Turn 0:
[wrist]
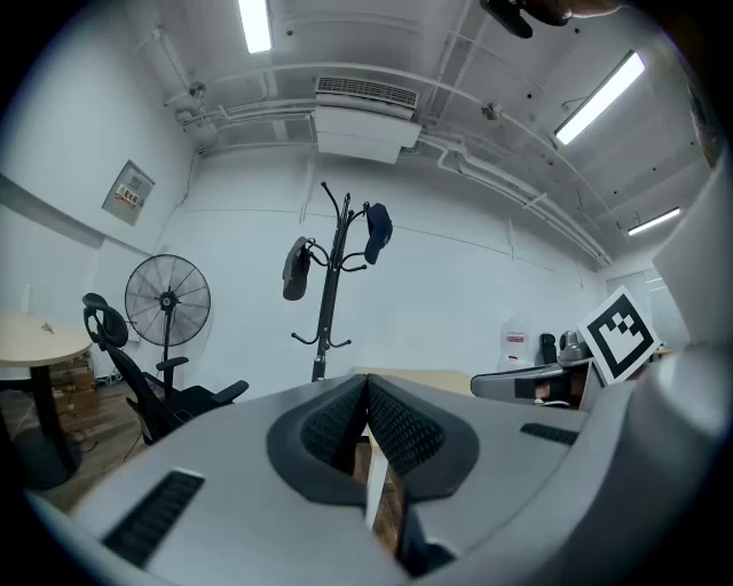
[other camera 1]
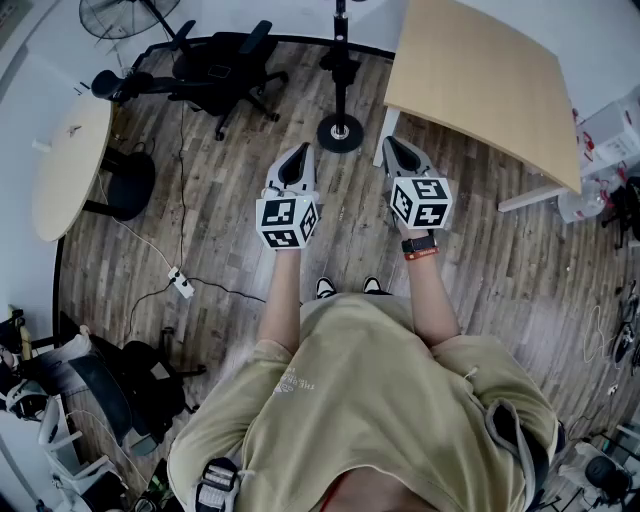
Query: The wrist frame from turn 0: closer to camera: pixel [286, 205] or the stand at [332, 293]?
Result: The stand at [332, 293].
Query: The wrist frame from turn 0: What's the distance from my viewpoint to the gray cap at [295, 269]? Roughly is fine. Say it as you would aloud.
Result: Three feet.
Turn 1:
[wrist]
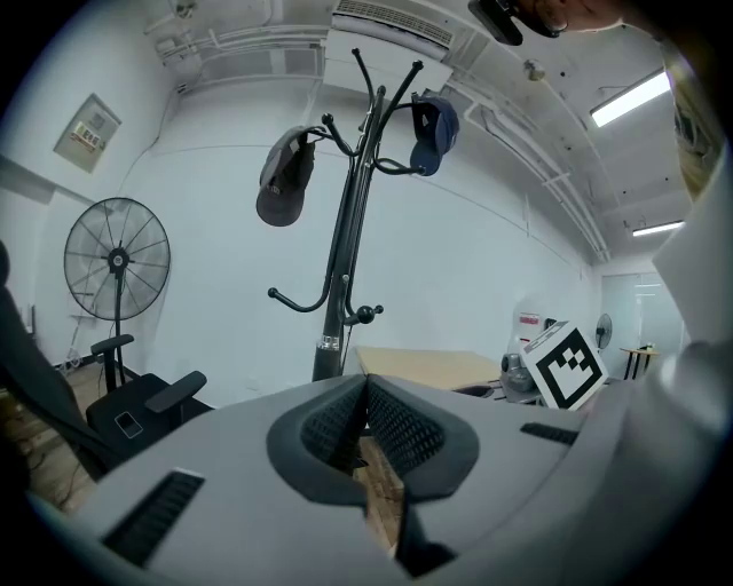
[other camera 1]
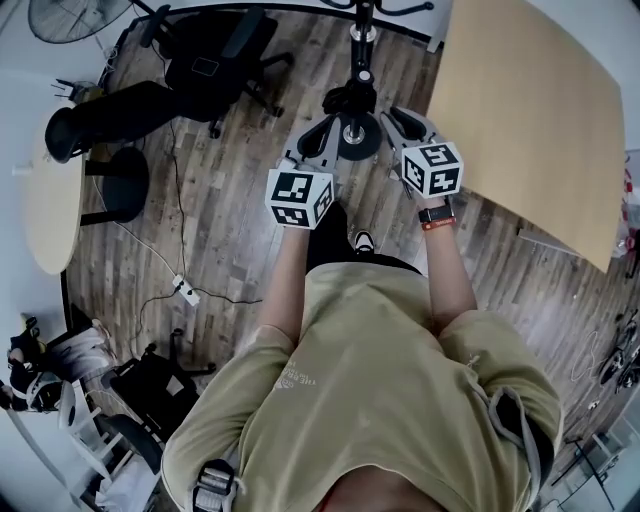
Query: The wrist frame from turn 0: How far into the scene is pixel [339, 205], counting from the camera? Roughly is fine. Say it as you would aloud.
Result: Six feet.
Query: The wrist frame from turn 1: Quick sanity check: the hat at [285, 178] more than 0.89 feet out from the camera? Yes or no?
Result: Yes.
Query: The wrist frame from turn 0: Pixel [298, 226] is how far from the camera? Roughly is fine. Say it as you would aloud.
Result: Five feet.
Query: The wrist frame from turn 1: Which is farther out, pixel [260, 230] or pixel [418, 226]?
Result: Pixel [418, 226].
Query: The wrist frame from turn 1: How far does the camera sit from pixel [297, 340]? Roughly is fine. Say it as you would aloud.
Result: Four feet.
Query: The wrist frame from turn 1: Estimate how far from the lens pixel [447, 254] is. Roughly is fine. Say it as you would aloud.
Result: Five feet.
